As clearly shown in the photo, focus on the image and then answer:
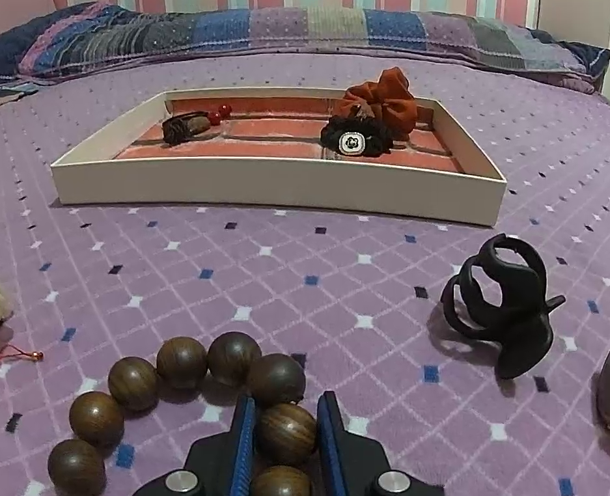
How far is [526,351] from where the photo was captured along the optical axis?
0.446 feet

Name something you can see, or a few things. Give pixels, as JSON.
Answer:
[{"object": "bead bracelet", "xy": [178, 407]}]

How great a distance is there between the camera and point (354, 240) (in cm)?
22.7

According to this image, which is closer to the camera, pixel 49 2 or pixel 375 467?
pixel 375 467

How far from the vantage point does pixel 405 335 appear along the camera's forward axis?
164 mm

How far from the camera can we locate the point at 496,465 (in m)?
0.113

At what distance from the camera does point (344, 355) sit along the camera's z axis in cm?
15.4

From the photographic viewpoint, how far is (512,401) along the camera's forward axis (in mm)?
135

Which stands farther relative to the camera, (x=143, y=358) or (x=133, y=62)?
(x=133, y=62)

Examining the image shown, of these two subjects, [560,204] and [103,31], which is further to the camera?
[103,31]

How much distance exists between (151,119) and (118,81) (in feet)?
1.770

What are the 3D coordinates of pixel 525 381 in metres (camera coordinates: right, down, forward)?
(0.094, 0.052, 0.144)

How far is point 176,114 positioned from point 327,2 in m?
1.386

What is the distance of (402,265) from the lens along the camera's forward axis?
0.207 m

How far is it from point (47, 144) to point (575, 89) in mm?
1370

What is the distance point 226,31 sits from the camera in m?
1.024

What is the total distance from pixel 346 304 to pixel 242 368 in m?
0.065

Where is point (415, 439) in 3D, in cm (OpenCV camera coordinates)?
(3.9, 6.4, 12.3)
